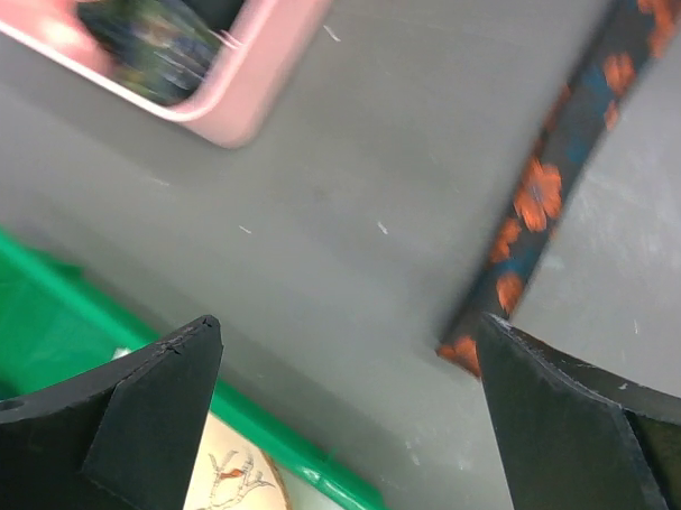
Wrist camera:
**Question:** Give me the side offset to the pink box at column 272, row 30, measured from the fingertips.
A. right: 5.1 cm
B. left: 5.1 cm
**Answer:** B.

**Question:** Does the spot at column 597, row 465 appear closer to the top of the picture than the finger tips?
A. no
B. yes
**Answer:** A.

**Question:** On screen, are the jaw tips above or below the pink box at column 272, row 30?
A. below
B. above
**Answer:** A.

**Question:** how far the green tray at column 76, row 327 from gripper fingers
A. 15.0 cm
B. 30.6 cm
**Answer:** B.

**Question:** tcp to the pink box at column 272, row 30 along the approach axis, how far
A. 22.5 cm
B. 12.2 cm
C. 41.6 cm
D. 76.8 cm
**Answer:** A.

